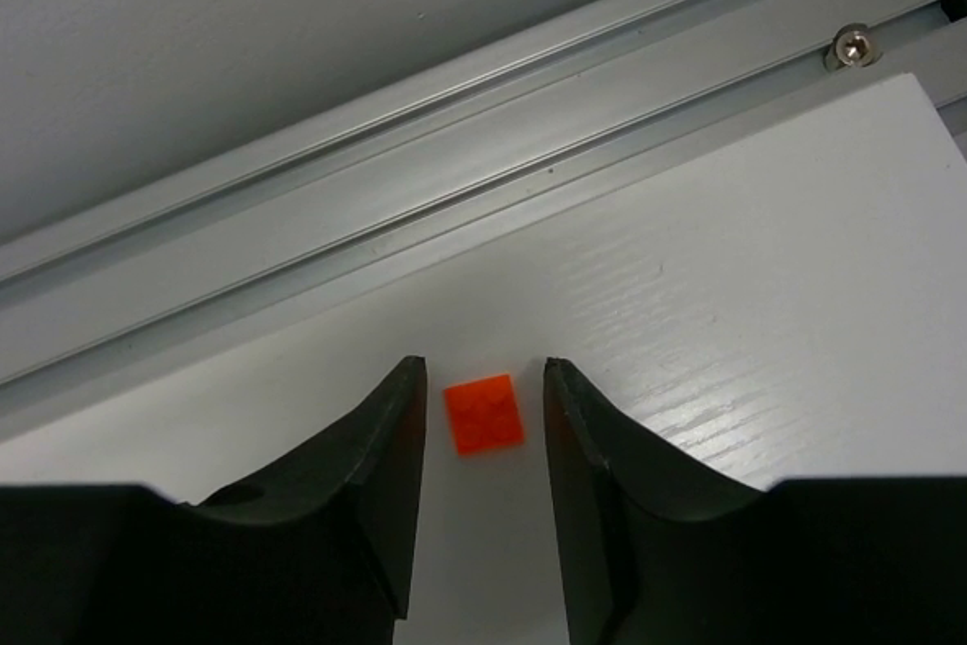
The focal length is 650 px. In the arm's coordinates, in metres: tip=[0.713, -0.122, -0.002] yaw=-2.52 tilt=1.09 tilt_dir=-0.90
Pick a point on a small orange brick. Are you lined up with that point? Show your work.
Small orange brick: pixel (481, 406)
Going straight down, the gripper lands at: (485, 374)
Offset right in the picture ≈ 0.000 m
Offset up in the picture ≈ -0.007 m
Picture right, in the arm's axes = (cos(yaw), sin(yaw)) = (cos(-2.52), sin(-2.52)) = (-0.813, -0.582)
Picture up, in the arm's axes = (-sin(yaw), cos(yaw)) = (0.582, -0.813)
Move = offset right × picture right + offset up × picture up = 0.000 × (-0.813, -0.582) + (-0.007) × (0.582, -0.813) = (-0.004, 0.006) m
Goal = tip + move = (0.713, -0.122) + (-0.004, 0.006) = (0.709, -0.116) m
Length of the move = √((-0.004)² + 0.006²) = 0.007 m
Lined up (within 0.02 m)? 0.007 < 0.02, so yes
